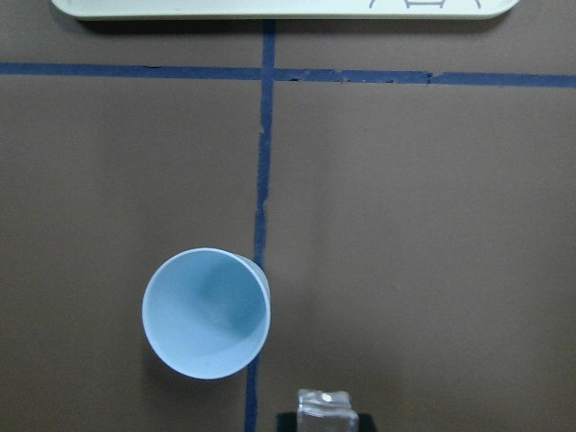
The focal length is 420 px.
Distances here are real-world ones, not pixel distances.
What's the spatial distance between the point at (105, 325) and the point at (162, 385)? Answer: 6.6 cm.
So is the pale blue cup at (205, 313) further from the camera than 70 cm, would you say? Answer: No.
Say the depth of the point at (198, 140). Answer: 33.4 cm.
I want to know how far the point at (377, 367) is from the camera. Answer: 32.1 cm.
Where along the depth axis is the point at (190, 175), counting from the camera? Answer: 33.4 cm.
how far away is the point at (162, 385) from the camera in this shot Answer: 33.1 cm.
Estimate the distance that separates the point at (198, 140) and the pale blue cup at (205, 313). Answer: 13.6 cm.
